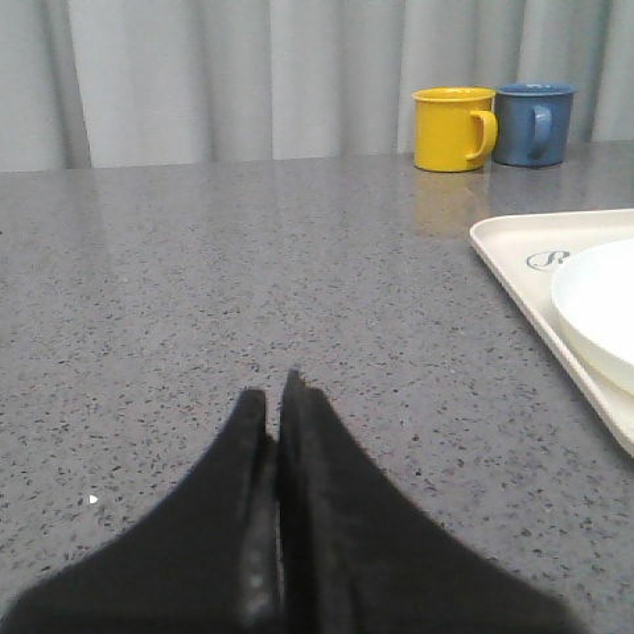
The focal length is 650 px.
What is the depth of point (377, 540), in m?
0.069
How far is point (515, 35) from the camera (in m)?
0.675
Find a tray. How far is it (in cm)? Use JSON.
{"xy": [523, 247], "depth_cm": 41.6}
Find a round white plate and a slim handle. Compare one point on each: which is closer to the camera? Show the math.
Round white plate: at (629, 297), depth ≈ 33.8 cm
Slim handle: at (540, 112), depth ≈ 57.6 cm
Depths: 33.8 < 57.6
Closer to the camera: round white plate
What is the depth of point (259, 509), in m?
0.083
